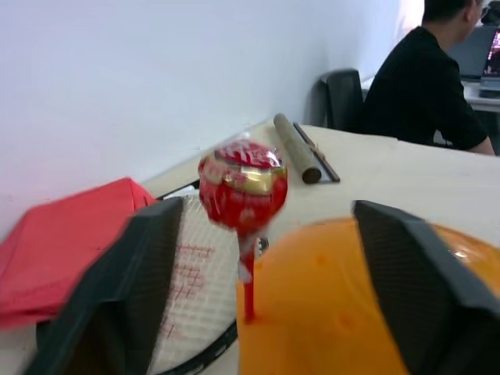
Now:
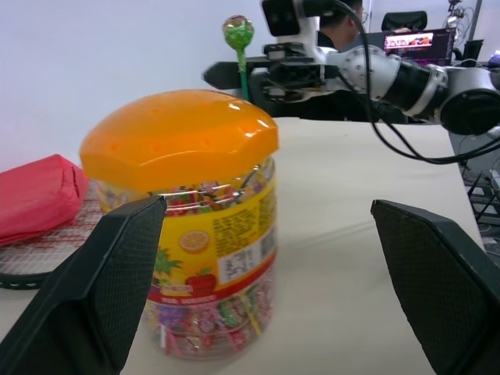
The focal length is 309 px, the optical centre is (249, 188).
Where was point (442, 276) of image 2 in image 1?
on the gripper
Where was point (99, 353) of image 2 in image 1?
on the gripper
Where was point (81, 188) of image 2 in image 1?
hidden
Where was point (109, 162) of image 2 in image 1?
out of view
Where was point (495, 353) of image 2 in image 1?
on the gripper
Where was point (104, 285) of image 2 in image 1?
on the gripper
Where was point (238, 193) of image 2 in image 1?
out of view
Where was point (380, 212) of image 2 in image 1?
on the gripper
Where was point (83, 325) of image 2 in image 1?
on the gripper
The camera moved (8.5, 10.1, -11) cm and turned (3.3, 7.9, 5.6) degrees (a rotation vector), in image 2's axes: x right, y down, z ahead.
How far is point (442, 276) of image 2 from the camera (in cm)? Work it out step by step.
In image 1: it moves with the camera, so can't triangulate
Depth ≈ 6.7 cm
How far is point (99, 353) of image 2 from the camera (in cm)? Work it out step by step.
In image 1: it moves with the camera, so can't triangulate
Depth ≈ 6.2 cm
